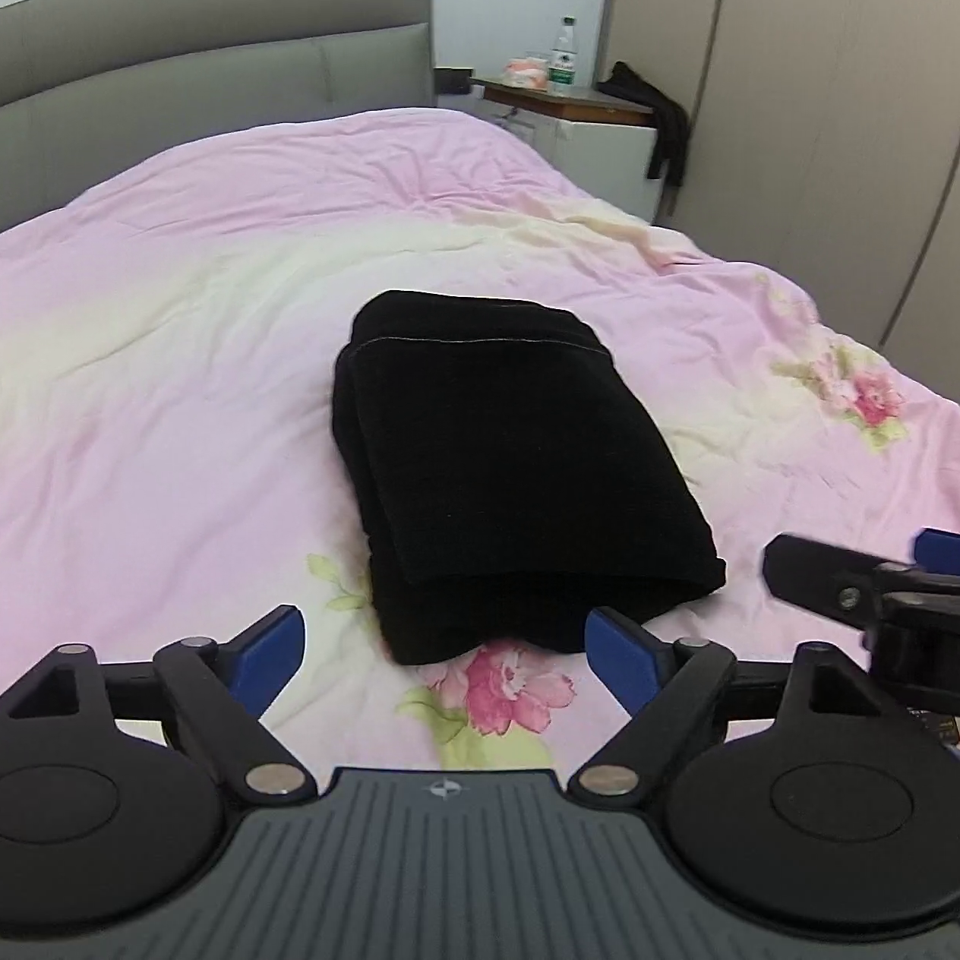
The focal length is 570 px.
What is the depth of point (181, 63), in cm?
87.3
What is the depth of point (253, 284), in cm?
61.4
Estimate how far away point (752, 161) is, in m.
1.482
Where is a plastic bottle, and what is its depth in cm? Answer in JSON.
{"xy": [564, 46], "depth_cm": 140.2}
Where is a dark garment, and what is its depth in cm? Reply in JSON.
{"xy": [522, 495], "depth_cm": 33.5}
